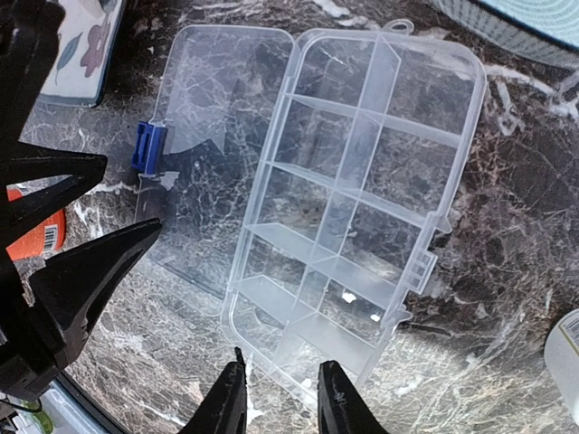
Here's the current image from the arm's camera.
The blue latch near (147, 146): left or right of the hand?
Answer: It's left for the blue latch near (147, 146).
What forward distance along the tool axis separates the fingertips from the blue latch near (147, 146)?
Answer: 80 millimetres from the fingertips.
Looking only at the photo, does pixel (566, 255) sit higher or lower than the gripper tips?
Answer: In the photo, pixel (566, 255) appears higher than the gripper tips.
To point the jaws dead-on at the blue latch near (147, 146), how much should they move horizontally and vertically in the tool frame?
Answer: Go 66 millimetres to the left and 58 millimetres up.
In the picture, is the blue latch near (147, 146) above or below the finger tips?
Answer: The blue latch near (147, 146) appears above the finger tips in the picture.
